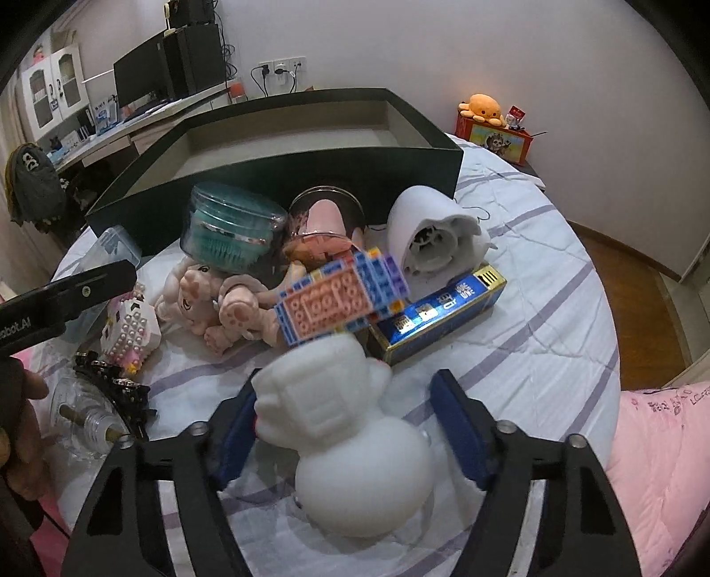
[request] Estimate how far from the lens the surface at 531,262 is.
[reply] 6.1 in or so.
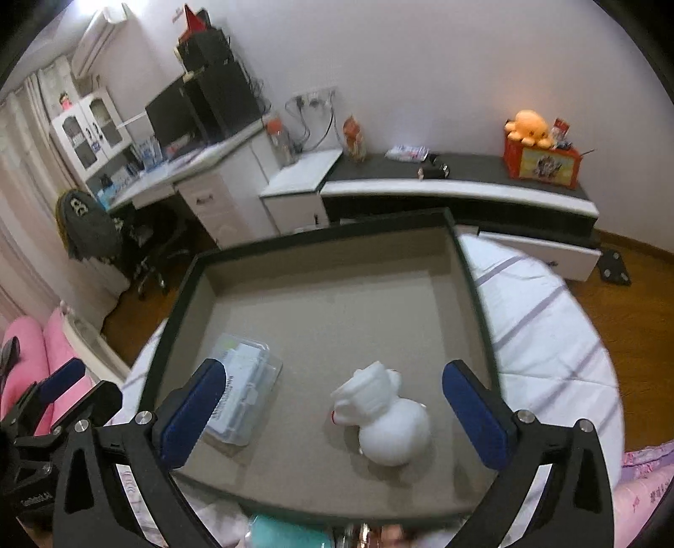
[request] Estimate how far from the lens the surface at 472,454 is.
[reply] 5.1 in or so.
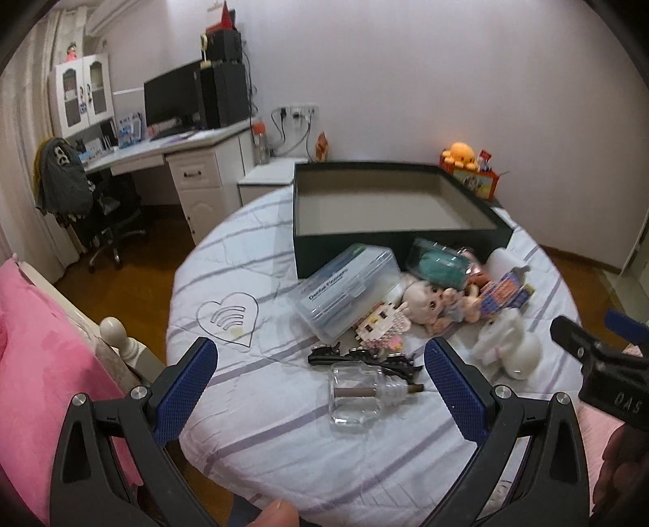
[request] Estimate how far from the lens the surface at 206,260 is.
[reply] 11.3 in or so.
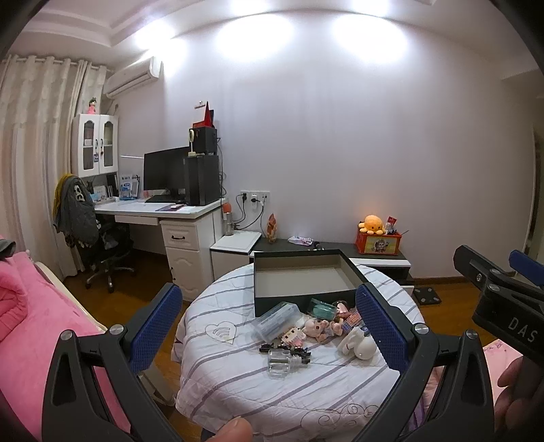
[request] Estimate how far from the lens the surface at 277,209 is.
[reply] 65.7 in or so.
